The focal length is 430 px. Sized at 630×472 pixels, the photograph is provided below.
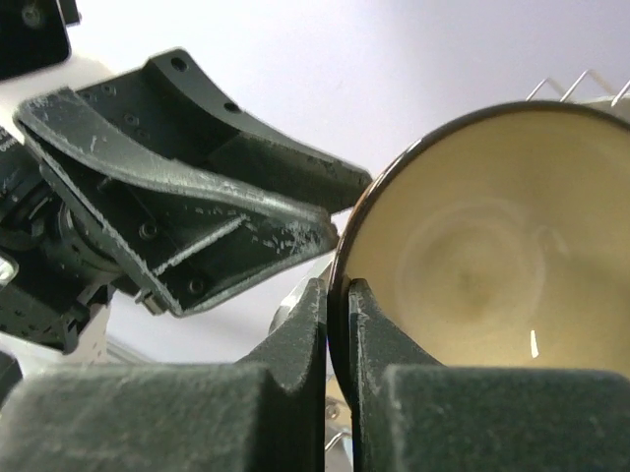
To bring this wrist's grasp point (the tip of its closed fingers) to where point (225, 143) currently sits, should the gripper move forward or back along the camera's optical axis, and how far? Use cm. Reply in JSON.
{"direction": "forward", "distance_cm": 4.5}

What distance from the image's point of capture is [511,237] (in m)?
0.155

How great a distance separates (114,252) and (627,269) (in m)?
0.198

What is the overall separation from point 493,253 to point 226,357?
746 mm

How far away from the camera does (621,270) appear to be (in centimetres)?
14.7

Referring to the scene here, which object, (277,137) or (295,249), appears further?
(277,137)

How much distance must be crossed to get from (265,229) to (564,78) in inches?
21.81

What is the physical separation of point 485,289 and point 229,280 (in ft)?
0.332

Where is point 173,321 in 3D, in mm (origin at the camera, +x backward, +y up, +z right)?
(-791, -155, -255)

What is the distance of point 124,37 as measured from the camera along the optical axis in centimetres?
55.8

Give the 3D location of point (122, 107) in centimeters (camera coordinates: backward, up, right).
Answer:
(-19.4, 5.6, -8.4)

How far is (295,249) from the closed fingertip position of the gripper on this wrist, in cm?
2.1

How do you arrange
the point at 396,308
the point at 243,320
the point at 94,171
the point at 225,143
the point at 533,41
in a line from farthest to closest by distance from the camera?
the point at 243,320, the point at 533,41, the point at 225,143, the point at 94,171, the point at 396,308

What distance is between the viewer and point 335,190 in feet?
0.580

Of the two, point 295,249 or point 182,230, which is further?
point 182,230

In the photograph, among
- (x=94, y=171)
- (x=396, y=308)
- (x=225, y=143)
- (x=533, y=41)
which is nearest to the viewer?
(x=396, y=308)

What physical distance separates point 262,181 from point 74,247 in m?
0.118

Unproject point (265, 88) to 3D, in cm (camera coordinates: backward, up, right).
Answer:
(-57.7, 19.5, -6.5)

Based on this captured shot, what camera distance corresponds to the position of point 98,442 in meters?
0.032

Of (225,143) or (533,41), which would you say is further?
(533,41)

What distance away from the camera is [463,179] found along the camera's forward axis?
142mm

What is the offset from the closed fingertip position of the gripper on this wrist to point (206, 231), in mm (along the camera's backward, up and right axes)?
(-20, 19, -51)

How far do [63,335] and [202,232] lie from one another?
0.186 meters

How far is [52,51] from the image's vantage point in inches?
7.72

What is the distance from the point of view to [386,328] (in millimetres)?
97

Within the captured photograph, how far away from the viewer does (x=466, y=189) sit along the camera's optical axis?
144mm

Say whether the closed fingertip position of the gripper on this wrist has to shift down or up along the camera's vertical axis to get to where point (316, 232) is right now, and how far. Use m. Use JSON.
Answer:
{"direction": "up", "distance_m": 0.019}
